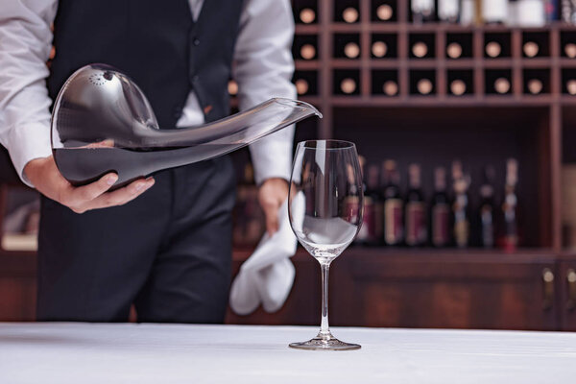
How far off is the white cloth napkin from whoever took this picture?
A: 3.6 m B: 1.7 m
B

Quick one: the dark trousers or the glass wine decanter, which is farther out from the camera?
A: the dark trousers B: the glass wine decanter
A

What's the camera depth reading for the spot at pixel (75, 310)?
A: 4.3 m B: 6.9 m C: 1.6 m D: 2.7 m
C

